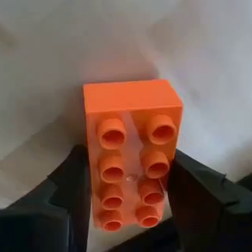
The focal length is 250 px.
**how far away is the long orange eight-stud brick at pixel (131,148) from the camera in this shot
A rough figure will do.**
Depth: 0.09 metres.

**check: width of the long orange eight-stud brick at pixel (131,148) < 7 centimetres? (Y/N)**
Y

